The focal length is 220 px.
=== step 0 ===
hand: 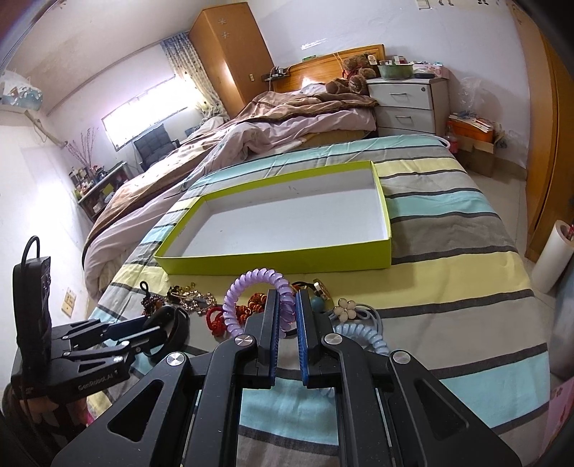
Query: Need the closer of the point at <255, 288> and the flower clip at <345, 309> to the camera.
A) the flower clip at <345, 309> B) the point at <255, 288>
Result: A
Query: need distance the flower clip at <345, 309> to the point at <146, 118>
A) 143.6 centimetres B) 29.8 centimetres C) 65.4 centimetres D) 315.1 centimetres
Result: D
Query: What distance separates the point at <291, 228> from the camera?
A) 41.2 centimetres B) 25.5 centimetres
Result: B
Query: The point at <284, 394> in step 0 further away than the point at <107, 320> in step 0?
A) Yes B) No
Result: B
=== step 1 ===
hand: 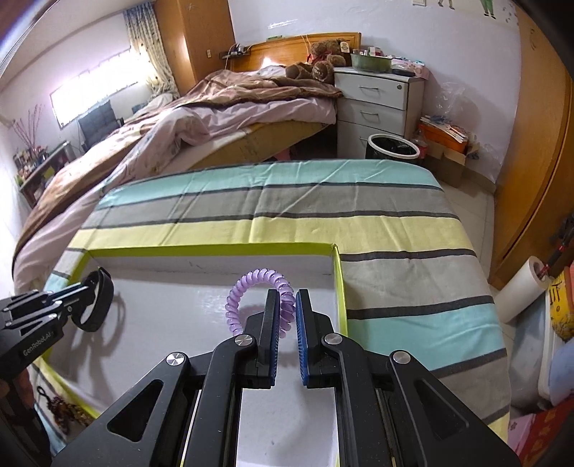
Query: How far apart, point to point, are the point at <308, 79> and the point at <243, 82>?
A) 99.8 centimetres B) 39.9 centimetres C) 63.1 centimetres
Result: B
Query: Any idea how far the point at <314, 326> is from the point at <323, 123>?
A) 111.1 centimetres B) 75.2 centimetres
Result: A
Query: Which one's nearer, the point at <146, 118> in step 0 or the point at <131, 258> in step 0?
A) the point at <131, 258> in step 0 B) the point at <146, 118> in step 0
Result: A
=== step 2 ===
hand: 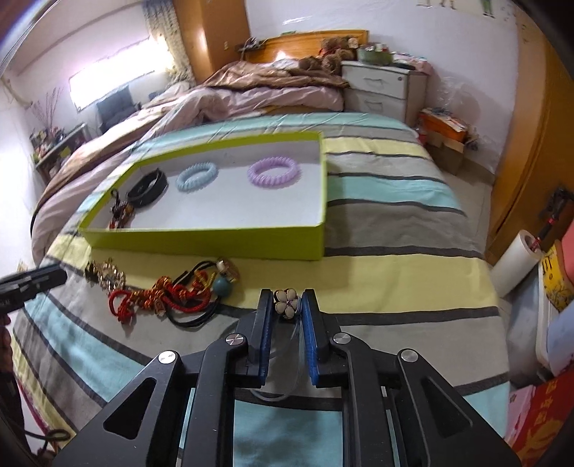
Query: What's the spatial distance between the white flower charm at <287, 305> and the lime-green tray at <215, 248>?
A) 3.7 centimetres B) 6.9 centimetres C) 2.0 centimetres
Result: B
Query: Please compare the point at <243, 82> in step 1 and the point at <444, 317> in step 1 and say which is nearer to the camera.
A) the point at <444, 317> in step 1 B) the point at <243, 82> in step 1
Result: A
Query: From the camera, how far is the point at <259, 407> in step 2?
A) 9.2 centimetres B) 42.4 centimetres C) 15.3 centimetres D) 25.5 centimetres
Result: A
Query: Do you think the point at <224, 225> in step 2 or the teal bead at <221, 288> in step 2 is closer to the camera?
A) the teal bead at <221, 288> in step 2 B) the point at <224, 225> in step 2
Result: A
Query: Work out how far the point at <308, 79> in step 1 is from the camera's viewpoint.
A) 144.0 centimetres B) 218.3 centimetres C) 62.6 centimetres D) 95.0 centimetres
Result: D
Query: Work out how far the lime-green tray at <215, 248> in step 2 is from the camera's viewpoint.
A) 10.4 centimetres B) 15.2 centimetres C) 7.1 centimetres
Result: B
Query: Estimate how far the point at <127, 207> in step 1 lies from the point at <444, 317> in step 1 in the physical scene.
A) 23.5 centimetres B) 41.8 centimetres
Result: B
